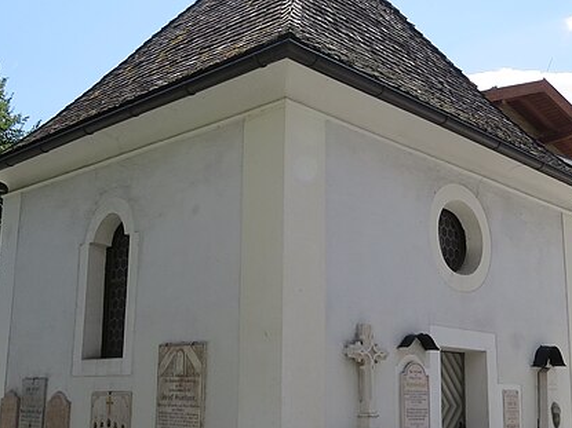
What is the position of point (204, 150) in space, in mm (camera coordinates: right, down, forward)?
(-878, -681, 8293)

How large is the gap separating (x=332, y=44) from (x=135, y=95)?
224 cm

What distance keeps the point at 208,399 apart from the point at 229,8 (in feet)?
16.6

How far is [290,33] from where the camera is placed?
6.76 metres

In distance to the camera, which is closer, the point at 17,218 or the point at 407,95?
the point at 407,95

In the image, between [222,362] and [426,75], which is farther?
[426,75]

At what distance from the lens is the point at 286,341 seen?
7.02 m

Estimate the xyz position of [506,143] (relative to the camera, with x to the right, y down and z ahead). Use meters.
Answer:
(2.65, -0.84, 9.26)

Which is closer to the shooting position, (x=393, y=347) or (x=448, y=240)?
(x=393, y=347)

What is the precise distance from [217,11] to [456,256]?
4.48 m

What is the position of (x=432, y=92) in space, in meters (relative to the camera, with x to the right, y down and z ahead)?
(1.72, -1.42, 9.09)

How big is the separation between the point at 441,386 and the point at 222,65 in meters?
4.75

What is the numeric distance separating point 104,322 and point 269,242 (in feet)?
10.4

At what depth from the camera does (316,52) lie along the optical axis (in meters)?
6.85

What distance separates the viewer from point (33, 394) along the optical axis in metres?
9.59

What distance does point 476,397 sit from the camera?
31.1 ft

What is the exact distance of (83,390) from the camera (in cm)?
893

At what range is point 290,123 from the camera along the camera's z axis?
24.7 ft

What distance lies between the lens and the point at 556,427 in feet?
33.7

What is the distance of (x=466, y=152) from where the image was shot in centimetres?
950

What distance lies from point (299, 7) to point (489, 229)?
3.93 meters
